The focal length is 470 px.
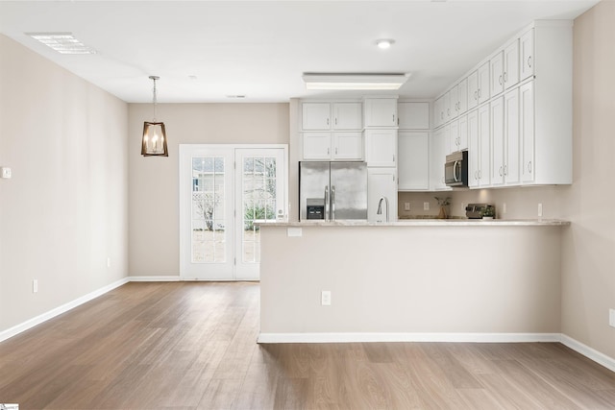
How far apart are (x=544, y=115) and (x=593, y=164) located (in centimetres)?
57

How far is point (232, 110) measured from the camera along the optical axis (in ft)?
23.4

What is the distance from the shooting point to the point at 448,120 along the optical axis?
6.10 meters

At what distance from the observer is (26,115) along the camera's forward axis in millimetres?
4547

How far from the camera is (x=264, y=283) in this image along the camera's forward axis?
4035 mm

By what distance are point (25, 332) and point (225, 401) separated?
2.63m

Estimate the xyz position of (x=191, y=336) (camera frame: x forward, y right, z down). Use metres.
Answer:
(4.21, -1.04, 1.18)

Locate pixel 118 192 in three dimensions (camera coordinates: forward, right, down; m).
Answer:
(6.80, -2.73, -0.18)

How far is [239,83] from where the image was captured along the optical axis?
19.4 feet

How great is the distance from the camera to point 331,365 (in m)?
3.43

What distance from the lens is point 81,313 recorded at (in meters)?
5.10

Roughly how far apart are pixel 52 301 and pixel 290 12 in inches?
150

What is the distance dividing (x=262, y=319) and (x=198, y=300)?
1996 millimetres

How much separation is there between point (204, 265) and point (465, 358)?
14.9 feet

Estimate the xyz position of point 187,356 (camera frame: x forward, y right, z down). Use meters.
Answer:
(3.65, -0.93, 1.18)

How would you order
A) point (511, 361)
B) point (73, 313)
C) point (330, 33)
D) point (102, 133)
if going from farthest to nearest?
point (102, 133) > point (73, 313) > point (330, 33) > point (511, 361)

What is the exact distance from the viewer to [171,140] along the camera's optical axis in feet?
23.4

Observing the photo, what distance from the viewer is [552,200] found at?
419 centimetres

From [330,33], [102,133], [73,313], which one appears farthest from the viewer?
[102,133]

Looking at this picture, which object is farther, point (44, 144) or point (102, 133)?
point (102, 133)

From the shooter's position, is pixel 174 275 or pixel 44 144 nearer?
pixel 44 144

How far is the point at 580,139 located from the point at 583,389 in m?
1.94

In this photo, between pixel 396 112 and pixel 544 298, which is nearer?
pixel 544 298
